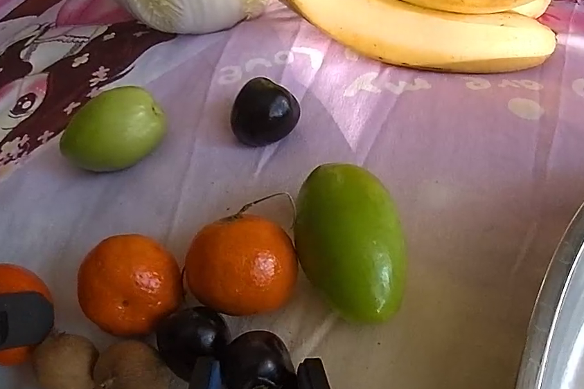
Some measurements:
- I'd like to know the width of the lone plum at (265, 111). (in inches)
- Approx. 1.1in
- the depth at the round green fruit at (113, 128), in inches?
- Approx. 7.0in
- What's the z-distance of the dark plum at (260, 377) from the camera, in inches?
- Approx. 4.6in
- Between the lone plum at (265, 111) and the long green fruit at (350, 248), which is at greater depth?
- The lone plum
